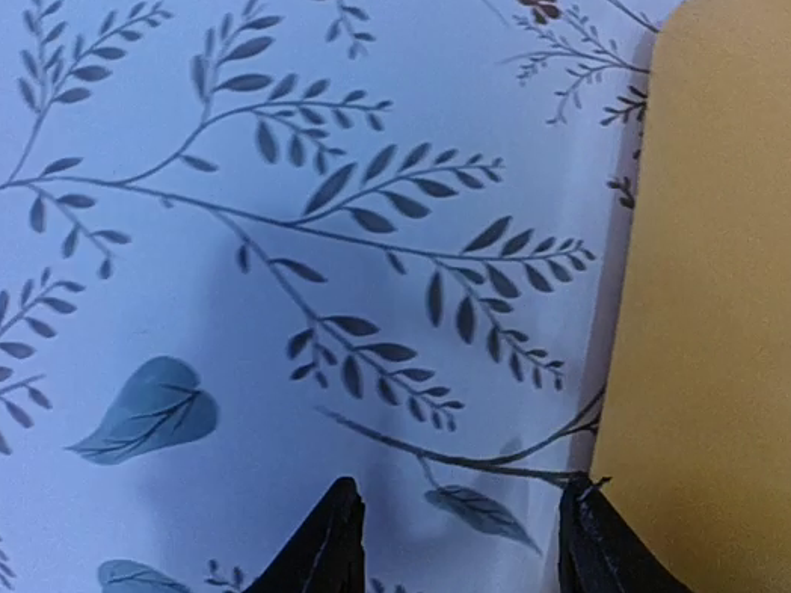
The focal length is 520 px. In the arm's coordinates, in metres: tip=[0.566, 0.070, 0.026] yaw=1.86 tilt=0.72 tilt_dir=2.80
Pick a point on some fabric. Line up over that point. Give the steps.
Fabric: pixel (764, 448)
Going straight down, the gripper lands at: (425, 472)
Offset right in the picture ≈ 0.042 m
Offset up in the picture ≈ 0.009 m
Picture right, in the arm's axes = (cos(yaw), sin(yaw)) = (cos(1.86), sin(1.86)) = (-0.285, 0.958)
Picture up, in the arm's axes = (-sin(yaw), cos(yaw)) = (-0.958, -0.285)
Move = offset right × picture right + offset up × picture up = 0.042 × (-0.285, 0.958) + 0.009 × (-0.958, -0.285) = (-0.021, 0.038) m
Target = tip + move = (0.566, 0.070) + (-0.021, 0.038) = (0.545, 0.108) m
Length of the move = √((-0.021)² + 0.038²) = 0.043 m
Lined up before moving (within 0.02 m)? 0.043 ≥ 0.02, so no
